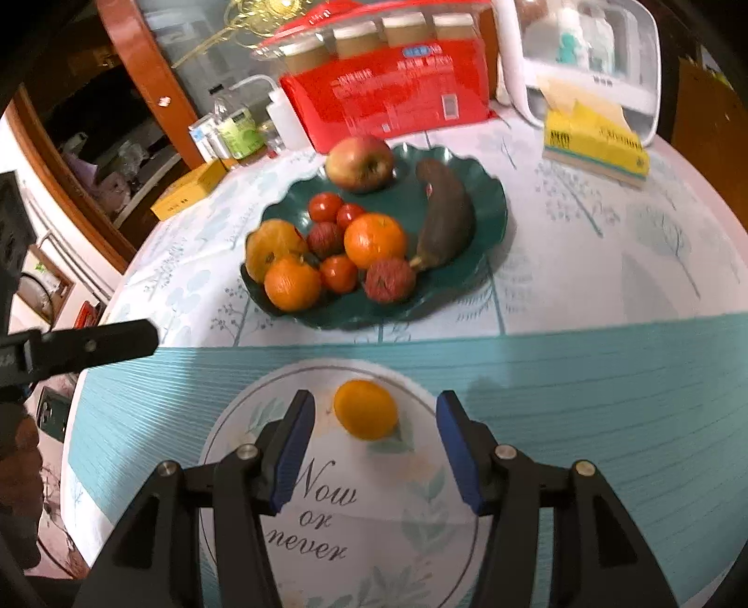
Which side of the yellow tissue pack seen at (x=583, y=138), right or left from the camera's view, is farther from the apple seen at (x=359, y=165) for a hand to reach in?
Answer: Right.
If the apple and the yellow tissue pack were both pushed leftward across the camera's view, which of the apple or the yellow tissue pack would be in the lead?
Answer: The apple.
